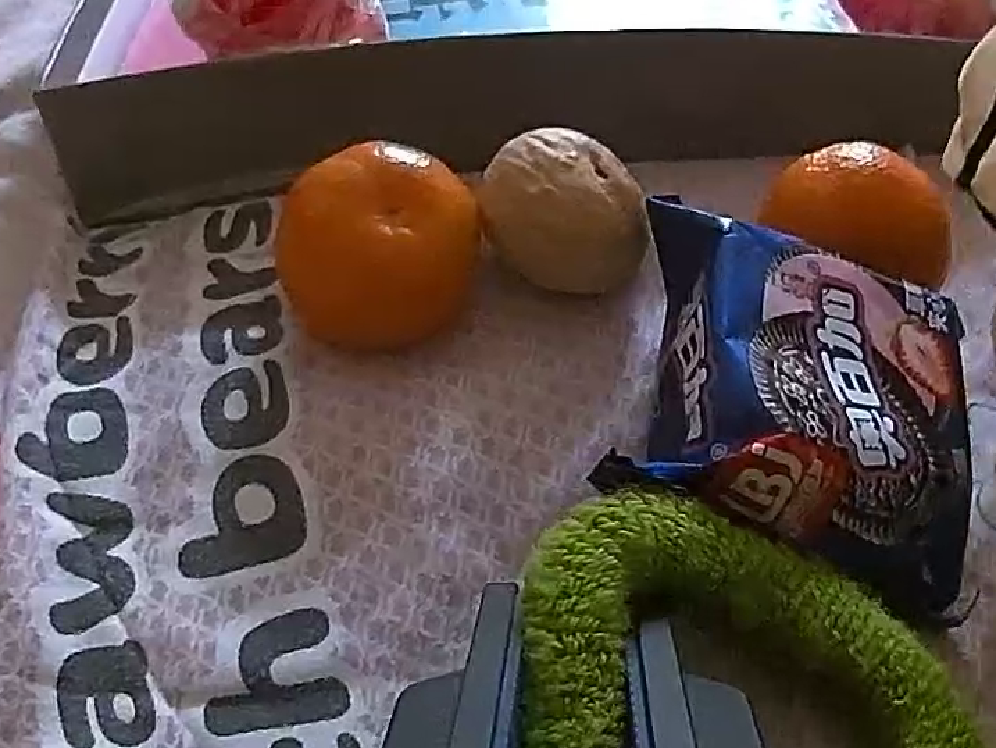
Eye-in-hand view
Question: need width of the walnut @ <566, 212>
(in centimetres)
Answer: Roughly 3.0 centimetres.

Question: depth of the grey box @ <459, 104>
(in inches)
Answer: Around 7.3 inches.

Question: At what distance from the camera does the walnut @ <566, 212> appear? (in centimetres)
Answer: I'd say 15.3 centimetres.

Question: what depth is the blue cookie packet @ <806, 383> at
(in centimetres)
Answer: The depth is 12.5 centimetres.

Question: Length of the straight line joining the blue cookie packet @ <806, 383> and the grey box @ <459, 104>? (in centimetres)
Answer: roughly 10.7 centimetres

